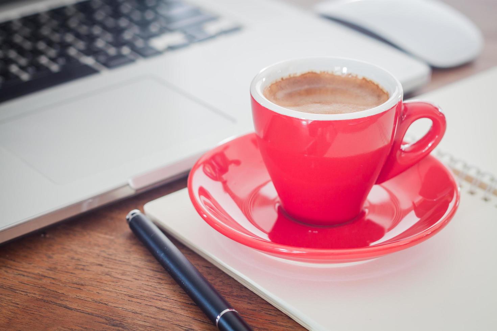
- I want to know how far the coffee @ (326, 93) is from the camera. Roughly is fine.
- 0.34 meters
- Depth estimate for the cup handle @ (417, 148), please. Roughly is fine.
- 0.33 meters
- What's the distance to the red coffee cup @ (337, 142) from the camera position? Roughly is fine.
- 0.31 meters
